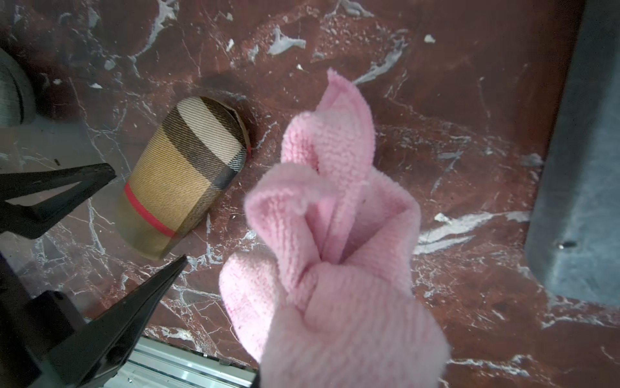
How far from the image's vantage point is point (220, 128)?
0.138 metres

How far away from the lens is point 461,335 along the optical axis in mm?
170

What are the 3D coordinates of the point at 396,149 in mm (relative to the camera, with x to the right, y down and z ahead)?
(60, -25, 142)

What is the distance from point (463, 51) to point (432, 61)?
0.048ft

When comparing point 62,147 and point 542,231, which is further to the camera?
point 62,147

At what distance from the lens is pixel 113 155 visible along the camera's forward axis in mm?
216

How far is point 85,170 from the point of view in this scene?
0.563ft

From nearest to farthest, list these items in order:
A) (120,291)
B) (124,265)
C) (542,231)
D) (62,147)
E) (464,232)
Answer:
1. (542,231)
2. (464,232)
3. (62,147)
4. (124,265)
5. (120,291)

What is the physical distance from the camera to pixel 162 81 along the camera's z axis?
0.574 feet

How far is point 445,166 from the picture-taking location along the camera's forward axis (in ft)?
0.449

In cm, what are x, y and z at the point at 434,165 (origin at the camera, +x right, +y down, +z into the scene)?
(8.2, -1.5, 13.8)

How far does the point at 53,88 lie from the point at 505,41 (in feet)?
1.192

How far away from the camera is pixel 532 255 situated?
4.92 inches

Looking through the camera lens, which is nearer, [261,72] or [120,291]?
[261,72]

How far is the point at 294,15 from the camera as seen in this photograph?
0.442ft

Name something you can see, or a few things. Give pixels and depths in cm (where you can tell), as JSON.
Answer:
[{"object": "bunched pink cloth", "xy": [335, 234]}, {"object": "case", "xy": [180, 175], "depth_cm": 14.9}]

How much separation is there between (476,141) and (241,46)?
0.524 ft

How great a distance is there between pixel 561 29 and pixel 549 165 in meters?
0.061
